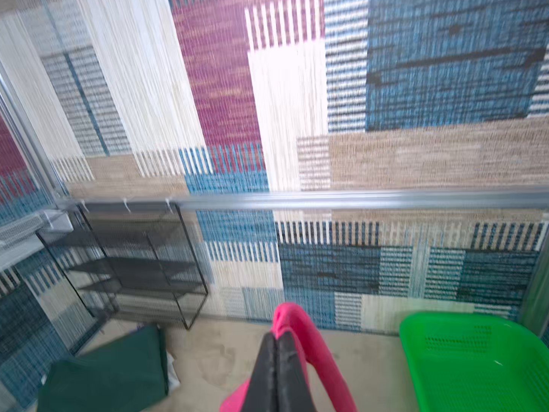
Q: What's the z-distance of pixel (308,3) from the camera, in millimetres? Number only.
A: 421
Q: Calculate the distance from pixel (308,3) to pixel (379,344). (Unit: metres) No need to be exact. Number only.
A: 0.72
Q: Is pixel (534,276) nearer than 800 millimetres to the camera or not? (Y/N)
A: Y
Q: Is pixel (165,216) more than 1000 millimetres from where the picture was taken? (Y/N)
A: N
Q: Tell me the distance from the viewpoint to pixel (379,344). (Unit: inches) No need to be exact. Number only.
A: 26
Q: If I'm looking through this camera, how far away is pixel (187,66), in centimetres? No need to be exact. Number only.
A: 51
